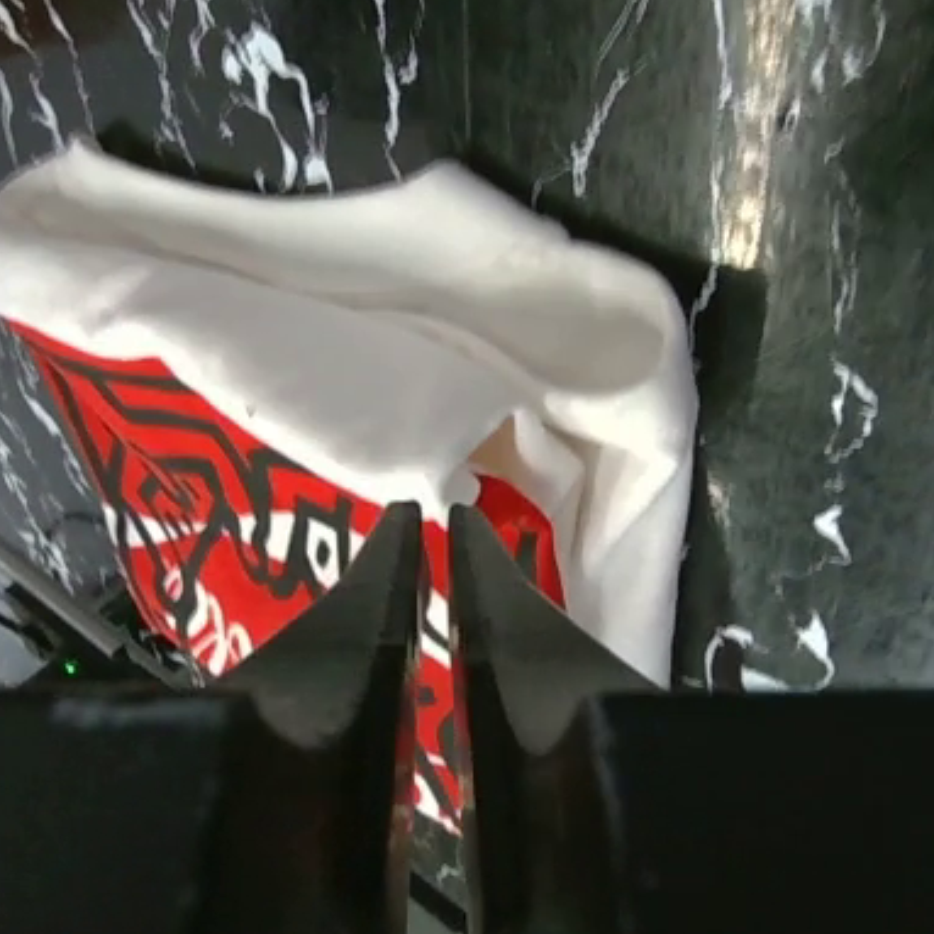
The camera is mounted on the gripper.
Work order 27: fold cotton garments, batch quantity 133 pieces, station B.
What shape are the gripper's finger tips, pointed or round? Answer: pointed
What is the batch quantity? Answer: 133 pieces
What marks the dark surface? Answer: white marble-like veins
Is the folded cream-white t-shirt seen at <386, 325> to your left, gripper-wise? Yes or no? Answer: Yes.
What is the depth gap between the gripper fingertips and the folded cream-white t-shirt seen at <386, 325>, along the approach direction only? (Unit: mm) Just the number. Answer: 71
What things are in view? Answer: gripper fingers, cloth with a printed design, marbled surface
